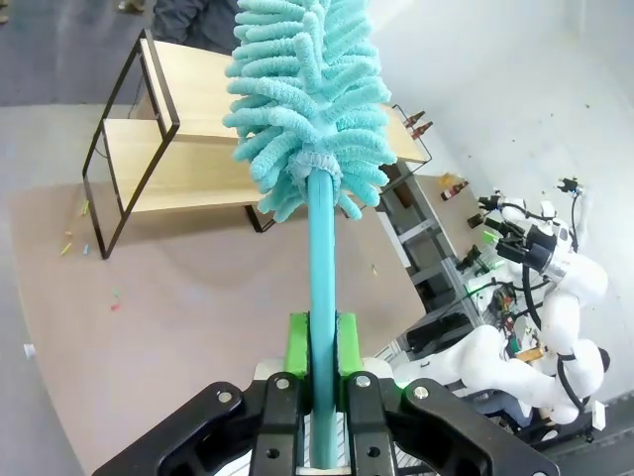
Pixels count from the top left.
Estimate the camera's range to pixel column 156, row 444. I need it in inches. Reply in plain English.
=> It's about 3.0 inches away.
How far apart are pixel column 156, row 444 and pixel column 617, row 286 in real space, point to point (inches)? Reply in plain English.
=> Looks like 154.4 inches.
How far back from the lens is pixel column 498, row 39 (inches)? Reply in plain English.
=> Depth: 104.8 inches.
Tell me: pixel column 385, row 419 or pixel column 490, row 128, which is nearer the camera? Reply in plain English.
=> The nearer one is pixel column 385, row 419.
Can you estimate how far pixel column 14, row 134 is from pixel column 385, row 419 (inches)? Reply in plain English.
=> Somewhere around 74.7 inches.
Need depth of pixel column 617, row 286 from the camera. I need it in inches. Reply in plain English.
=> Its depth is about 102.9 inches.
Looking at this photo, is pixel column 141, row 158 or pixel column 14, row 134 farther from where the picture was taken? Reply in plain English.
=> pixel column 14, row 134
